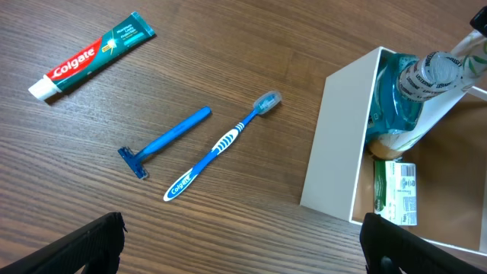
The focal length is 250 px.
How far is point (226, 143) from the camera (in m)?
0.298
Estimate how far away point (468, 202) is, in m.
0.298
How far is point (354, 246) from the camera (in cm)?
33.9
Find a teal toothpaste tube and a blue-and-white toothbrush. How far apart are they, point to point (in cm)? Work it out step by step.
Teal toothpaste tube: at (132, 31), depth ≈ 28.6 cm
Blue-and-white toothbrush: at (271, 98), depth ≈ 31.0 cm
Gap across the image ≈ 18.0 cm
Depth gap = 31.0 − 28.6 = 2.4 cm
Straight-line distance = √(gap across the image² + depth gap²) = √(18.0² + 2.4²) = 18.2 cm
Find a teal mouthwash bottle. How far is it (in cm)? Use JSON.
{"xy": [413, 79], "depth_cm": 20.3}
